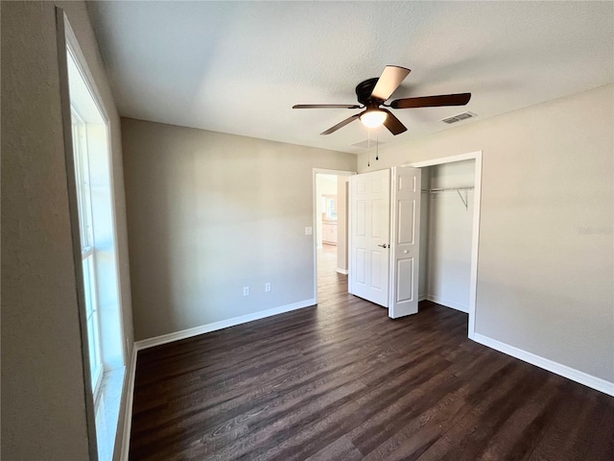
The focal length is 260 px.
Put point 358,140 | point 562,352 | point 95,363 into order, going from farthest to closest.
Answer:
point 358,140
point 562,352
point 95,363

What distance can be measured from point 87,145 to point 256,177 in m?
1.90

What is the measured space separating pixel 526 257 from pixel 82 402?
3.35m

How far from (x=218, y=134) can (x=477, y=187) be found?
306 cm

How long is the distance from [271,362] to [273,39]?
8.61ft

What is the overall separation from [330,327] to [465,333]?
5.29 feet

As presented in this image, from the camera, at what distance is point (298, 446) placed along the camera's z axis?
163 cm

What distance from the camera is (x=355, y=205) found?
4.11m

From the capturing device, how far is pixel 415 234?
358 centimetres

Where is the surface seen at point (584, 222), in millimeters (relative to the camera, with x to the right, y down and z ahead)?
(2358, -69, 2166)

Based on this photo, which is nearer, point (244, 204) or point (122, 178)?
point (122, 178)

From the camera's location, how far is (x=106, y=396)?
4.92 feet

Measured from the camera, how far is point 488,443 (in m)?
1.66

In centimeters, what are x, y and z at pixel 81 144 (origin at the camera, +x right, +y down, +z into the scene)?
(-143, -54, 161)

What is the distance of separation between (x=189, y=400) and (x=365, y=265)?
287cm

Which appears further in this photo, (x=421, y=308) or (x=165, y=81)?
(x=421, y=308)

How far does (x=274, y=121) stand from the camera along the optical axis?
2771mm

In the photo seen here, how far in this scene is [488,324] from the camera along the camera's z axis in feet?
9.23

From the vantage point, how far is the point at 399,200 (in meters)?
3.38

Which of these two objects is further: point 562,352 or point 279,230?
point 279,230

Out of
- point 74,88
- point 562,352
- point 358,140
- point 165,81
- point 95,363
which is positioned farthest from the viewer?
point 358,140

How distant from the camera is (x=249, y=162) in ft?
10.9

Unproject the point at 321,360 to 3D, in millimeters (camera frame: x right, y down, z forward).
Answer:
(148, 1291, 2533)
